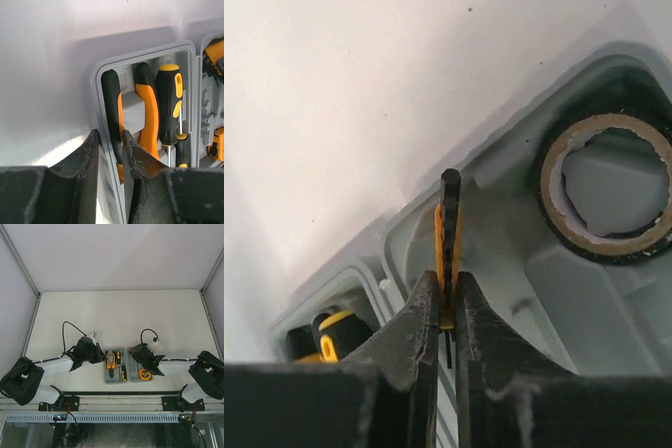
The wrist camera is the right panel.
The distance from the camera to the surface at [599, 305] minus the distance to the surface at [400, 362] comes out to 2.1 inches.
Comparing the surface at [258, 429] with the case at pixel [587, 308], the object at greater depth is the case at pixel [587, 308].
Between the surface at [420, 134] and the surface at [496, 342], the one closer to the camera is the surface at [496, 342].
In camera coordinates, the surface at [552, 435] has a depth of 1.5 inches.
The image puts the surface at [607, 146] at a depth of 5.0 inches.
